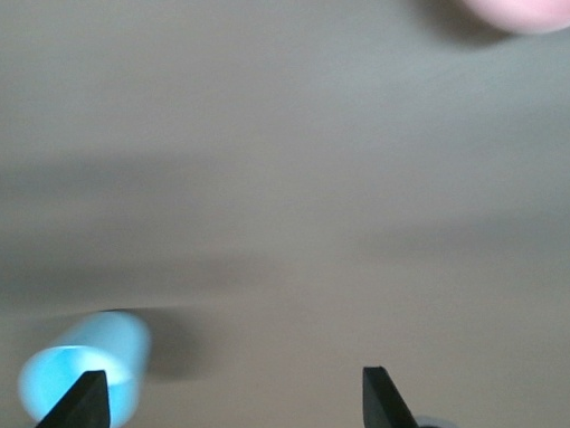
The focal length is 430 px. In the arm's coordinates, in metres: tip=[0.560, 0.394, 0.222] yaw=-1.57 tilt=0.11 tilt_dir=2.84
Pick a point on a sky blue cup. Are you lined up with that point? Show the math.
Sky blue cup: at (111, 340)
Where the gripper would land: (259, 228)
Gap right in the image ~ -0.115 m
Gap up in the image ~ -0.072 m
Image right, in the arm's axes = (cos(yaw), sin(yaw)) = (cos(-1.57), sin(-1.57)) = (0.001, -1.000)
Image up, in the arm's axes = (-sin(yaw), cos(yaw)) = (1.000, 0.001)
Move = gap right * image right + gap up * image up = -0.115 * (0.001, -1.000) + (-0.072) * (1.000, 0.001) = (-0.072, 0.115) m
New position = tip + move = (0.560, 0.394) + (-0.072, 0.115) = (0.488, 0.509) m
Distance to move = sqrt((-0.072)**2 + 0.115**2) = 0.136 m
Lined up (within 0.02 m)? 0.136 >= 0.02, so no
